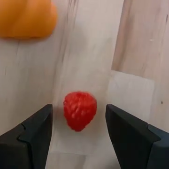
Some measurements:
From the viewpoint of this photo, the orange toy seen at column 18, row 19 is 3.3 inches away.
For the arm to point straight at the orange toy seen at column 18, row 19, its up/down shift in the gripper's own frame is 2.4 inches up.
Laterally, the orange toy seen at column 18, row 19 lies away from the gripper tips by 1.5 inches left.
